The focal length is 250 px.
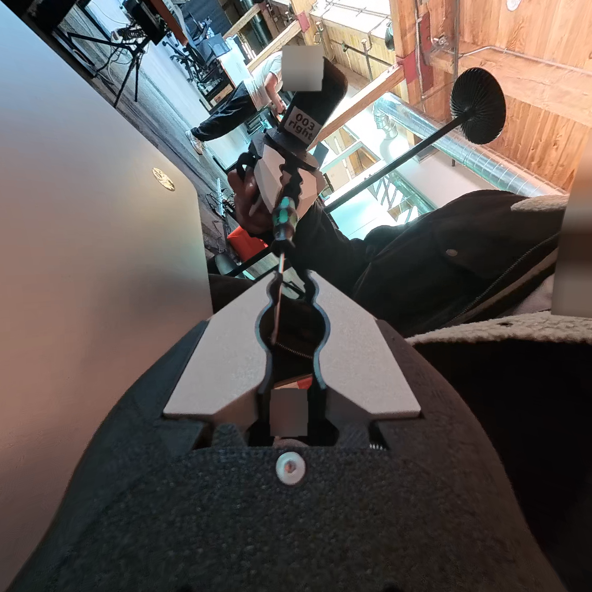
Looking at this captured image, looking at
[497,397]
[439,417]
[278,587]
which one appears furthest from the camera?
[497,397]

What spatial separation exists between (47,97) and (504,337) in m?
0.490

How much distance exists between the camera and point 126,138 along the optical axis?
323 mm

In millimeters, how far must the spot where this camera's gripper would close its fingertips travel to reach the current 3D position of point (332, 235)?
315

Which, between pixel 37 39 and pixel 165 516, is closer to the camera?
pixel 165 516

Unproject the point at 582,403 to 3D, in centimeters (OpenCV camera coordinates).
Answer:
(23.4, 8.8, 20.3)

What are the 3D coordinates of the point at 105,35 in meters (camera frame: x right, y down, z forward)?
(-1.782, -2.443, 2.328)

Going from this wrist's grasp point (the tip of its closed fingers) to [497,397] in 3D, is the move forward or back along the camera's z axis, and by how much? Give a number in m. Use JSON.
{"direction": "forward", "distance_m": 0.087}

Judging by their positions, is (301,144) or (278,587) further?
(301,144)

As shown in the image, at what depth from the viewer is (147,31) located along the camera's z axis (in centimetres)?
109.5

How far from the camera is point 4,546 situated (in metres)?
0.091

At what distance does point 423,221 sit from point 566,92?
328.5 cm

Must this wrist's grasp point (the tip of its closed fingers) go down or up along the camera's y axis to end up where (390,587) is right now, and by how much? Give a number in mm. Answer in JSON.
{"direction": "down", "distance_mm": 58}

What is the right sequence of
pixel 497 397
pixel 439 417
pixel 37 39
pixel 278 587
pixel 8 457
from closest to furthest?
pixel 278 587 < pixel 439 417 < pixel 8 457 < pixel 497 397 < pixel 37 39

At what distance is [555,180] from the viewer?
2789 millimetres

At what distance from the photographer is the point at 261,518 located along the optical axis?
0.142 ft

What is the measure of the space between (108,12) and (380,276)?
4392 millimetres

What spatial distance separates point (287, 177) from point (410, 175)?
14.397 feet

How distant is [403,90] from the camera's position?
3.819 m

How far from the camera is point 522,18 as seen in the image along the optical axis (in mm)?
2385

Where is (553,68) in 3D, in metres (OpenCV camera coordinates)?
(2.423, -2.144, 2.339)

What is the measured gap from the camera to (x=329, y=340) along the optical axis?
87 millimetres

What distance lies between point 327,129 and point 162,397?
457.5 cm

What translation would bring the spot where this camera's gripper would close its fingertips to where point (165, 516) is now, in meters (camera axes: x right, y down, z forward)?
(-0.023, 0.053, -0.109)

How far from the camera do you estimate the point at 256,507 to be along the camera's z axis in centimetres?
4.5

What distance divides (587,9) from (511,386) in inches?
141.20

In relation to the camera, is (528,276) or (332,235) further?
(332,235)
